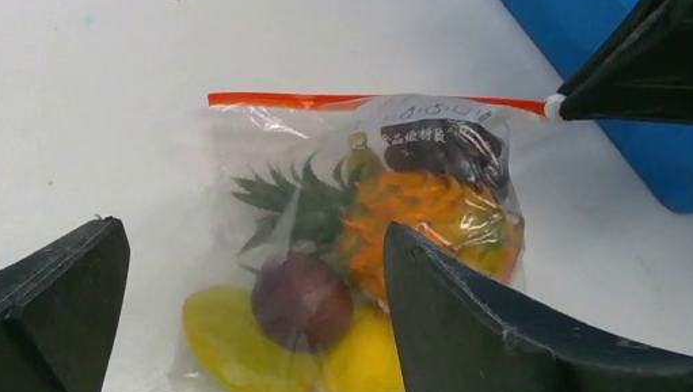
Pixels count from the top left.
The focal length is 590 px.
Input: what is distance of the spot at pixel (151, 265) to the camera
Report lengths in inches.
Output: 16.3 inches
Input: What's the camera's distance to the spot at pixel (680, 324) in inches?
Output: 21.3 inches
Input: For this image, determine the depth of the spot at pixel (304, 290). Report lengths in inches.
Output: 14.0 inches
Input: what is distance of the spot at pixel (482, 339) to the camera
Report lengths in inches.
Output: 3.4 inches
